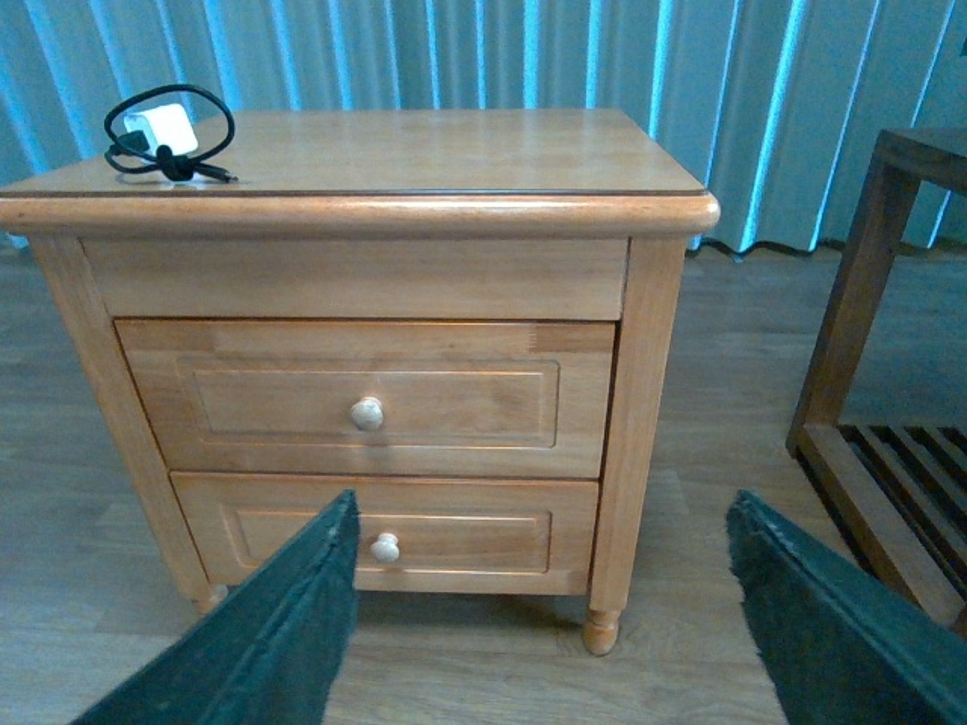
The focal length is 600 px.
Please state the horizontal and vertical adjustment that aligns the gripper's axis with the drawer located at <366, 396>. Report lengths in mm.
Go 101 mm left and 183 mm down.

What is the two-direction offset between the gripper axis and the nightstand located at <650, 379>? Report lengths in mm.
It's 114 mm right and 161 mm down.

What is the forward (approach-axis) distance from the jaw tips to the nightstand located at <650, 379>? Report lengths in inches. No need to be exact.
That'd be 12 in.

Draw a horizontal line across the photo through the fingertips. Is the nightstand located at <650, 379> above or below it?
The nightstand located at <650, 379> appears above the fingertips in the photo.

